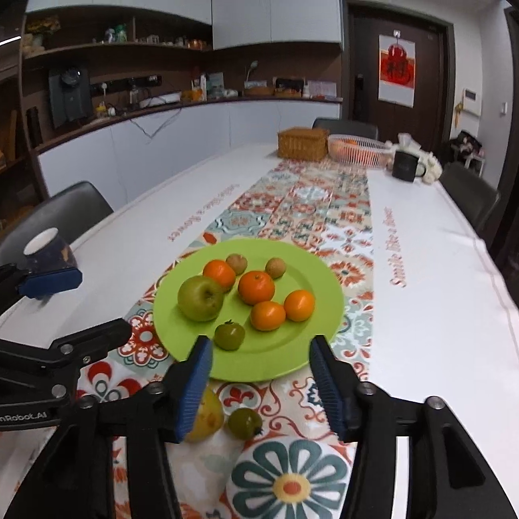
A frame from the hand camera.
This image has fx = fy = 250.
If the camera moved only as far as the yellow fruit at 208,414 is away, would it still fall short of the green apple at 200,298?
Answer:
yes
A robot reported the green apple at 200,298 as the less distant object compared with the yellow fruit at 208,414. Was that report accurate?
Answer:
no
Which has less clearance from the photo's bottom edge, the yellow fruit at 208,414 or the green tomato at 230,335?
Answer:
the yellow fruit
